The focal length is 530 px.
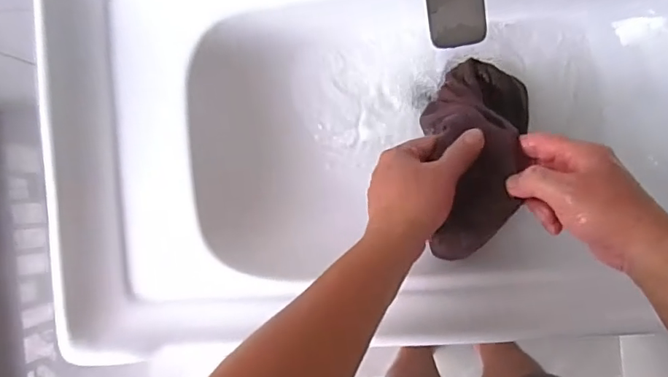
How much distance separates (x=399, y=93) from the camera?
2.095 feet

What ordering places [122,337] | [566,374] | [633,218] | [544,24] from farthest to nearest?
[566,374]
[544,24]
[122,337]
[633,218]

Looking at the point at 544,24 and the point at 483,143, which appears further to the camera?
the point at 544,24

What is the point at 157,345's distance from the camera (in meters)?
0.53

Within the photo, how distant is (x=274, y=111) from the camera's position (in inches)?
24.96

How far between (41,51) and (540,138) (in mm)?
489

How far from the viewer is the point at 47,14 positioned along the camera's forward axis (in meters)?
0.54

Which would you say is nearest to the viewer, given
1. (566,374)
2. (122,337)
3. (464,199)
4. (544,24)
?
(464,199)

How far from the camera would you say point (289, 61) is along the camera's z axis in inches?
24.74

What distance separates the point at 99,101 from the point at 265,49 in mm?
190

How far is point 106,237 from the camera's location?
1.816 feet

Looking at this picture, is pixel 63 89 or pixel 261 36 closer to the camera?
pixel 63 89

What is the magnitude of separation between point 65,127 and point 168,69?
12.0cm

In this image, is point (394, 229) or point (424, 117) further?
point (424, 117)

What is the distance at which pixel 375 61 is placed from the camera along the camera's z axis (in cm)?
63.8

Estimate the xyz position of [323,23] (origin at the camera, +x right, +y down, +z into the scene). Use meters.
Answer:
(-0.012, -0.194, 0.622)

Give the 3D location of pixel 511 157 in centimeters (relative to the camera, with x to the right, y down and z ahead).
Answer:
(15.7, -2.7, 46.8)

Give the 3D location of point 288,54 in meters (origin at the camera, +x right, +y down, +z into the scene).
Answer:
(-0.054, -0.158, 0.626)

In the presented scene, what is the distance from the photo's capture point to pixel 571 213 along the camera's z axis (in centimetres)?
41.5

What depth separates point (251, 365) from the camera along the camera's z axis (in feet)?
1.11

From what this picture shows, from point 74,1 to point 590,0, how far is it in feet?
1.78

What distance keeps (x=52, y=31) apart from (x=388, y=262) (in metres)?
0.41

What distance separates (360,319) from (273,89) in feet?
1.07
